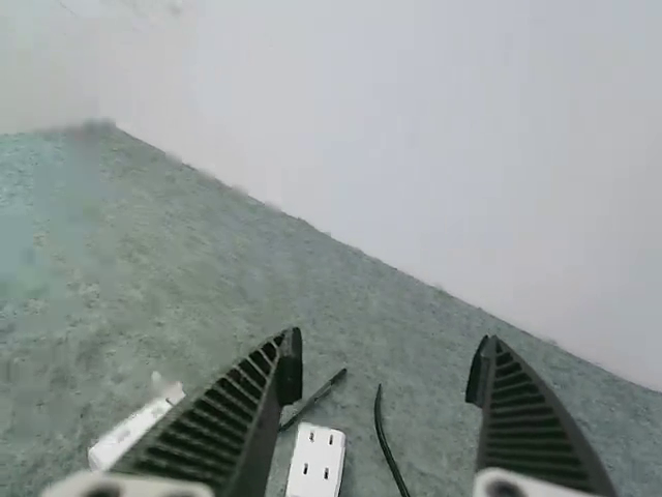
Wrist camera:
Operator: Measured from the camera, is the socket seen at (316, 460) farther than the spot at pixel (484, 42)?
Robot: No
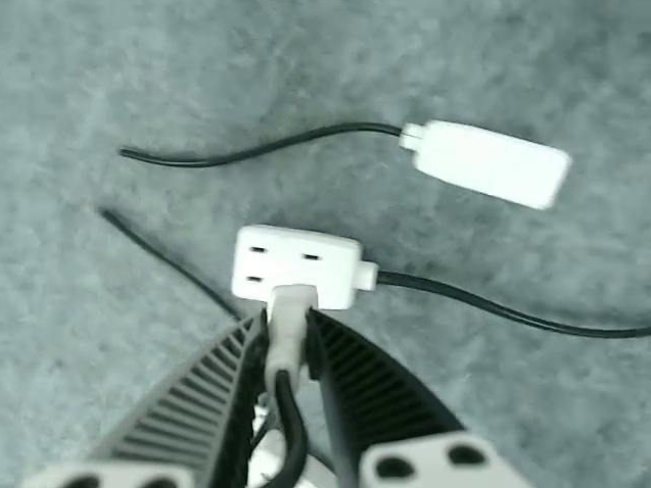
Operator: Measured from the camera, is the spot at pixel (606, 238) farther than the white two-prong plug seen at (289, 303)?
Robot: Yes
